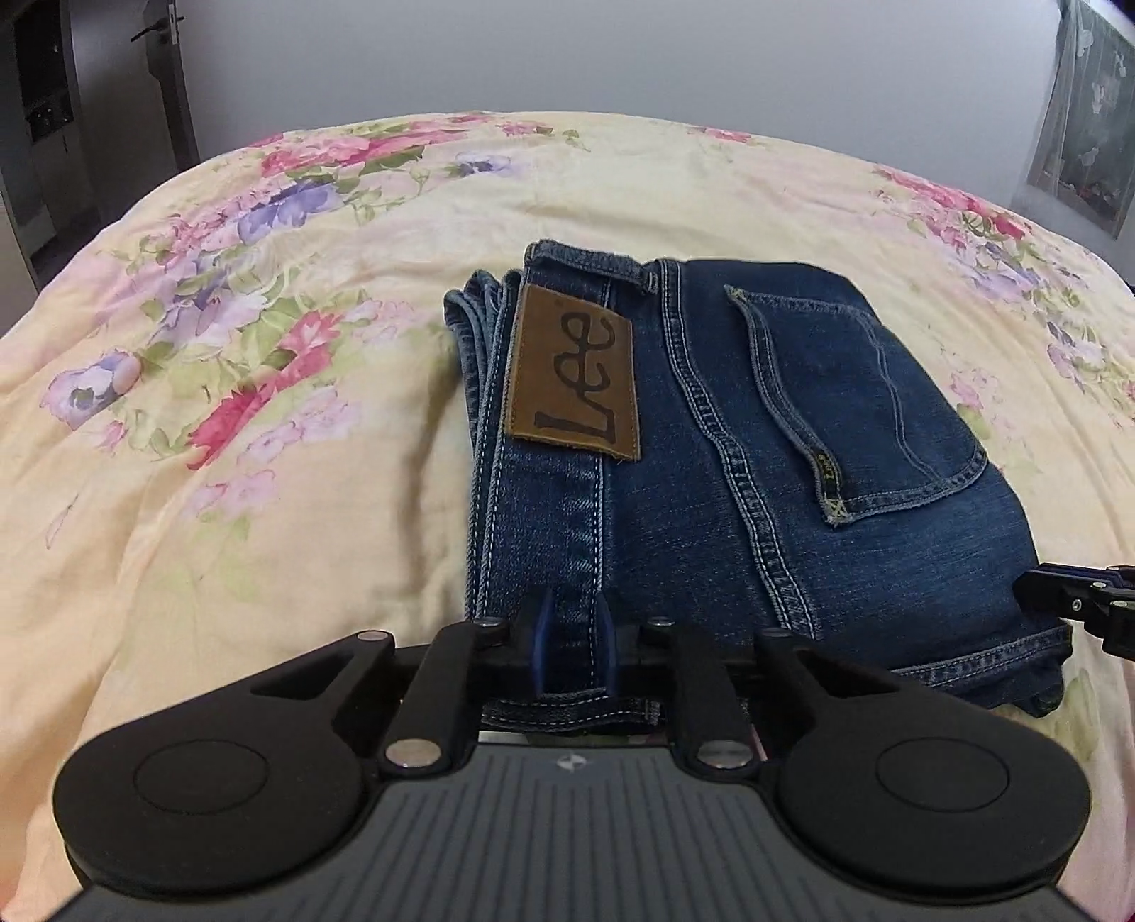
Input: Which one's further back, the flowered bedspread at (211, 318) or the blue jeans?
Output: The flowered bedspread.
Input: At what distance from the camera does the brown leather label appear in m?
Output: 0.206 metres.
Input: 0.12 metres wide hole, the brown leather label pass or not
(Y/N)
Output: Y.
